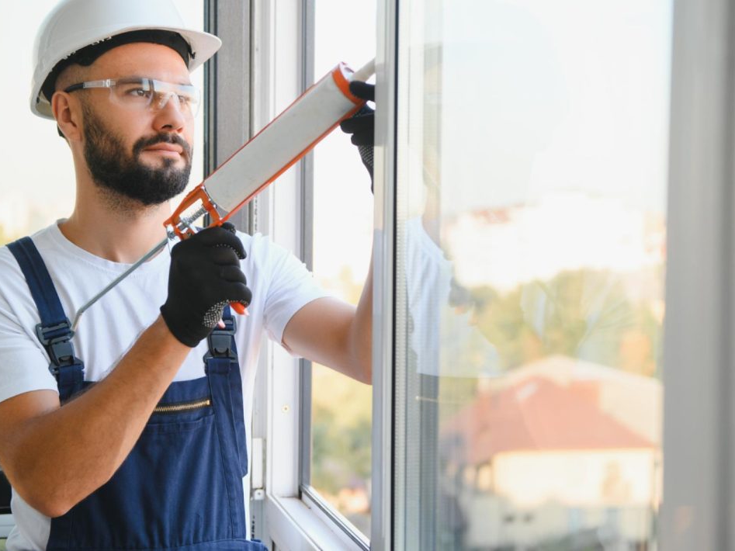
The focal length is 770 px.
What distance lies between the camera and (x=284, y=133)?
3.56ft

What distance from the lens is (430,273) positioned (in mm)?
721

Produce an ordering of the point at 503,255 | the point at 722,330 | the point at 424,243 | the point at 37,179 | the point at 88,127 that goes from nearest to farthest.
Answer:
1. the point at 722,330
2. the point at 503,255
3. the point at 424,243
4. the point at 88,127
5. the point at 37,179

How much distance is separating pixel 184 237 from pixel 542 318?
828 mm

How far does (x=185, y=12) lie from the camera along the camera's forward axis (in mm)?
1943

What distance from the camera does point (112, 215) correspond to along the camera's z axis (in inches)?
59.1

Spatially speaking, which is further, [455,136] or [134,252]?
[134,252]

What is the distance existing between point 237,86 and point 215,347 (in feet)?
2.58

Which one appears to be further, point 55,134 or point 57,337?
point 55,134

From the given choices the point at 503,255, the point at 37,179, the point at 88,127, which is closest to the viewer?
the point at 503,255

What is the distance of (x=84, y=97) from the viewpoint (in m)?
1.46

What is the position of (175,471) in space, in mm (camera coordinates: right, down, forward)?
(-337, 343, 1354)

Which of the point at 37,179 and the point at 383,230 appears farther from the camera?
the point at 37,179

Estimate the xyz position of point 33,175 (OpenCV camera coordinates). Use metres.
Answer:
(-0.83, -0.25, 1.93)

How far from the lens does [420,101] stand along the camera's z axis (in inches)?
28.6

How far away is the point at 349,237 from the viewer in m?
1.64

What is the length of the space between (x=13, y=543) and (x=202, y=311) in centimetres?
61

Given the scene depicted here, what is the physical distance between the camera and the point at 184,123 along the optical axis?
1433 mm

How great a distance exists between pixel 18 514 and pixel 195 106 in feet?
2.65

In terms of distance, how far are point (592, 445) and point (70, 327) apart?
1.04 metres

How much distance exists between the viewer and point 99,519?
132 cm

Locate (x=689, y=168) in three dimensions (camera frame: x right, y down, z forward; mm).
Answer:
(185, -62, 442)

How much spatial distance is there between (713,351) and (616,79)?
6.8 inches
